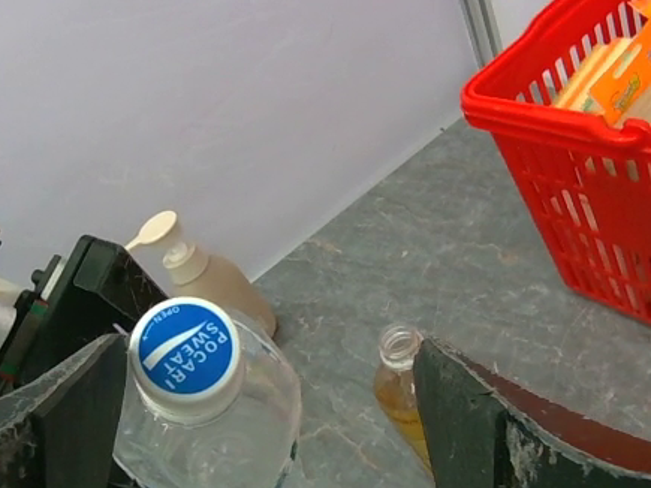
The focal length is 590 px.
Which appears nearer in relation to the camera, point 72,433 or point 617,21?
point 72,433

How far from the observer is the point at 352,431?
1.871ft

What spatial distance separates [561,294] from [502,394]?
52.5cm

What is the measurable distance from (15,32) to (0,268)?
0.285 metres

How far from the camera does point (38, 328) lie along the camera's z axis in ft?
0.675

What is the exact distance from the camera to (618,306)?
534 millimetres

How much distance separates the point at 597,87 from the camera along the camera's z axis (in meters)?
0.440

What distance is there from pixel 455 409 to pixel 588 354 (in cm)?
46.8

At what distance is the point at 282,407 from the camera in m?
0.189

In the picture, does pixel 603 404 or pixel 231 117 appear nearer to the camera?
pixel 603 404

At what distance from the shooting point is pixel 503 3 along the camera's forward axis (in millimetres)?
869

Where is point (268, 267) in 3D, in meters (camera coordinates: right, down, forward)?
(-0.088, 0.036, 0.893)

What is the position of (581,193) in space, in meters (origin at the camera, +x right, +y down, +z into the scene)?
(0.186, -0.036, 0.447)

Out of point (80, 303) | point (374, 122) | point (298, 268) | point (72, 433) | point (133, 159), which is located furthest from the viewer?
point (374, 122)

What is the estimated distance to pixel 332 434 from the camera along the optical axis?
57.7cm

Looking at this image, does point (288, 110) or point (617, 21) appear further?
point (288, 110)

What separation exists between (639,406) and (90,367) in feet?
1.583

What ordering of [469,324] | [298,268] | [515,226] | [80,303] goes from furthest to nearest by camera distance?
1. [298,268]
2. [515,226]
3. [469,324]
4. [80,303]

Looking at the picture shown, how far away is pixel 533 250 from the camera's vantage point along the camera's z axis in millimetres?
644

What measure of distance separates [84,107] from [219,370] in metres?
0.625

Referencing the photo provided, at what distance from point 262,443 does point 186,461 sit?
0.081 ft

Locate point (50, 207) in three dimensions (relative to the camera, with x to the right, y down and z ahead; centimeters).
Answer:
(-34.5, -4.6, 71.0)

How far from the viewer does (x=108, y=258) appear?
0.706 ft
